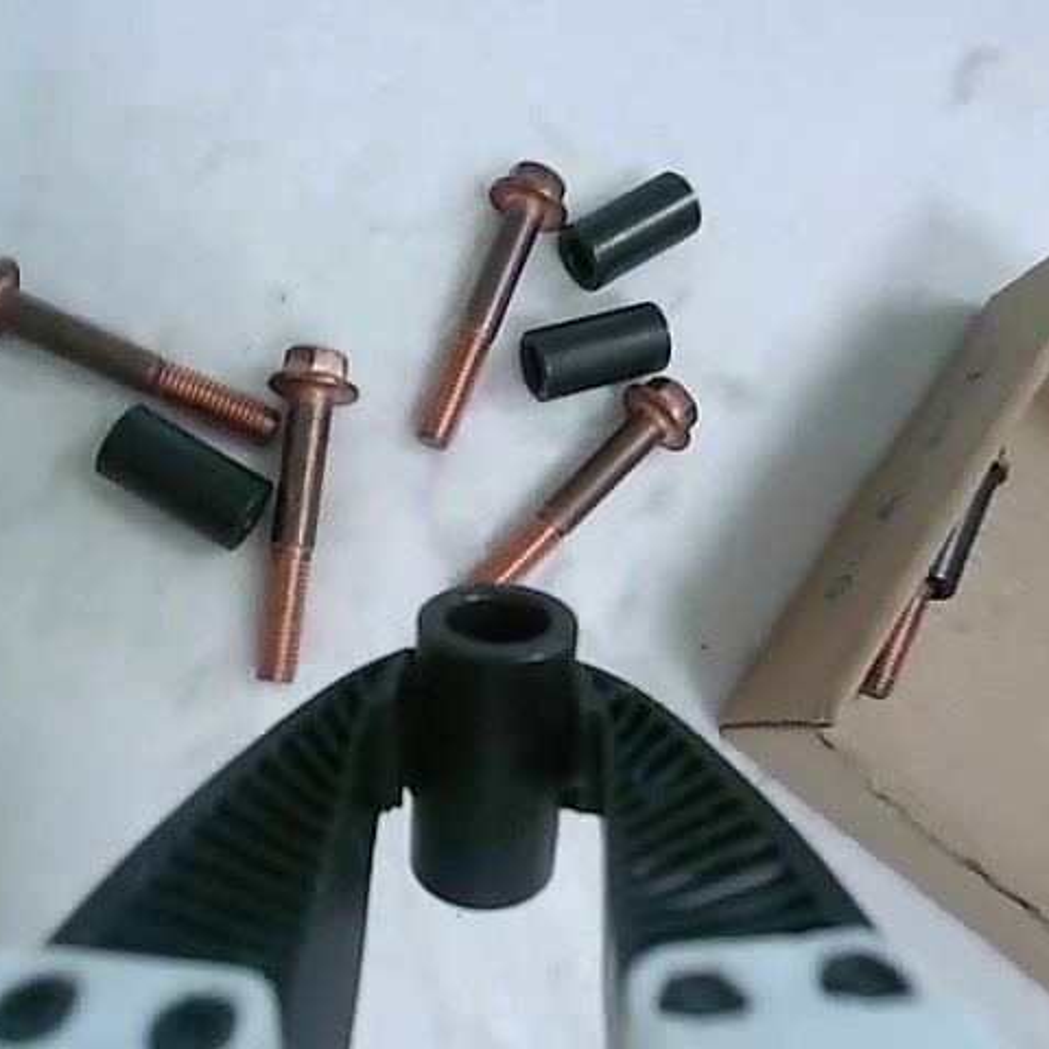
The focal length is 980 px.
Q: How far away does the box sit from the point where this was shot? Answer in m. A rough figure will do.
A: 0.21
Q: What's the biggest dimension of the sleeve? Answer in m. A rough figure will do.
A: 0.04
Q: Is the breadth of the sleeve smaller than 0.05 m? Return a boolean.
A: True
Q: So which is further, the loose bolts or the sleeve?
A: loose bolts
